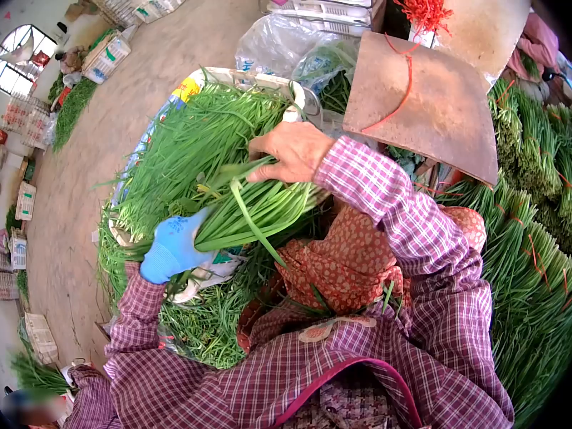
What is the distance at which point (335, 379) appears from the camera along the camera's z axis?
0.198 metres

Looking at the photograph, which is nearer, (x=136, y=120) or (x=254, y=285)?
(x=254, y=285)

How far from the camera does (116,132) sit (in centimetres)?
118.8

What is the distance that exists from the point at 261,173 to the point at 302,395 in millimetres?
253

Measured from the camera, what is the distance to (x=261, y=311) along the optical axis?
50.6cm

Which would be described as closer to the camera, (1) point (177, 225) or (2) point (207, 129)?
(1) point (177, 225)

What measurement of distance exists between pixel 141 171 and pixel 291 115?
532 millimetres

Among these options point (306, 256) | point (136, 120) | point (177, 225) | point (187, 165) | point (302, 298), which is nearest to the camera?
point (177, 225)

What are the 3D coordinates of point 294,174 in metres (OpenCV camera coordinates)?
(0.010, -0.045, 0.246)

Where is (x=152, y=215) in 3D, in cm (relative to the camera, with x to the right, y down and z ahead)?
(-40.5, 0.4, 57.9)

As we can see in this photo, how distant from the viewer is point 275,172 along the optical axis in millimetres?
259

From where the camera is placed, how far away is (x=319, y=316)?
0.389m

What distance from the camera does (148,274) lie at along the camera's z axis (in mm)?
251

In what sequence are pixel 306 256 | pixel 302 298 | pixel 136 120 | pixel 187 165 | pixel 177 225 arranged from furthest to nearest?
pixel 136 120 → pixel 187 165 → pixel 306 256 → pixel 302 298 → pixel 177 225

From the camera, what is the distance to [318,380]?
155mm

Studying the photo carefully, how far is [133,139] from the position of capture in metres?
1.122

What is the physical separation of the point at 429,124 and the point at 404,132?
0.254 feet

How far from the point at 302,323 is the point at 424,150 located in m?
0.440

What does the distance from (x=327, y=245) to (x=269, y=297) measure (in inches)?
7.68

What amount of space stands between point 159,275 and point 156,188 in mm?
439

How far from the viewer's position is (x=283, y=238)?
2.384ft

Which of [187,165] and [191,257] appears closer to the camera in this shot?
[191,257]

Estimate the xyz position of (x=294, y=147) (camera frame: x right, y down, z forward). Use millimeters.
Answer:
(9, -74, 233)
